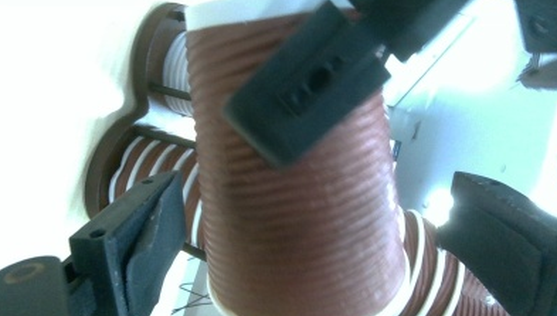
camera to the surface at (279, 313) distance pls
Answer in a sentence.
From where the picture was taken, the surface at (279, 313) is about 3.4 inches away.
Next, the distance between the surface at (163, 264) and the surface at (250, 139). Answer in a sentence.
The segment joining the surface at (163, 264) and the surface at (250, 139) has a length of 1.8 inches.
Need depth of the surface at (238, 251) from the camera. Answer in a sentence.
From where the picture was taken, the surface at (238, 251) is about 3.5 inches away.
